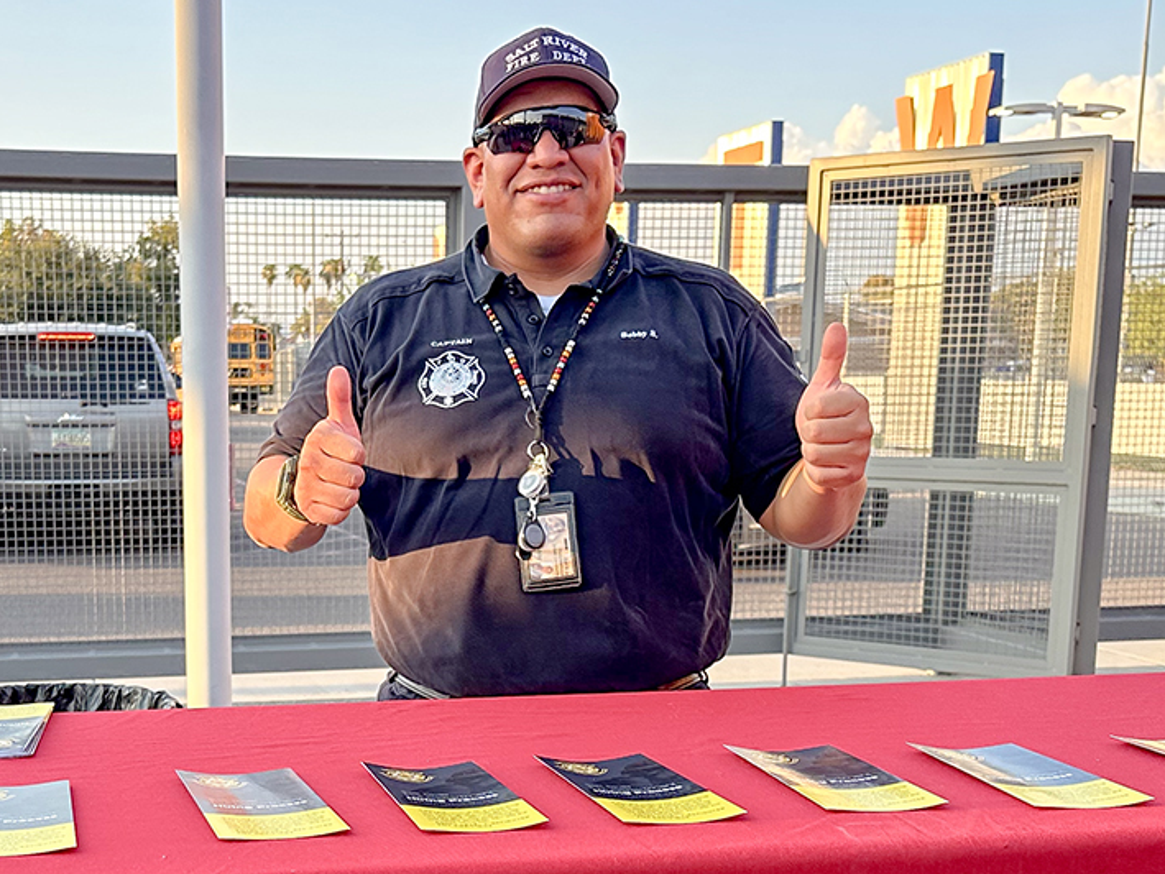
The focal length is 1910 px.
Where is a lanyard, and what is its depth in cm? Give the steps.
Pixel: (554, 377)
Endpoints: (524, 490), (612, 250)
Apparent span = √((612 − 524)² + (490 − 250)²) = 256 px
Real span ≈ 30.0 cm
Depth = focal length × real span / apparent span = 1910 × 30.0 / 256 = 223.8 cm
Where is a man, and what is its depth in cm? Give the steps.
Pixel: (556, 424)
Endpoints: (541, 692), (572, 40)
Apparent span = √((572 − 541)² + (692 − 40)²) = 653 px
Real span ≈ 77.4 cm
Depth = focal length × real span / apparent span = 1910 × 77.4 / 653 = 226.4 cm
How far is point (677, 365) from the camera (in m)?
2.250
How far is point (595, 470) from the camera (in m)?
2.231
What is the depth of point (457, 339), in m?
2.299
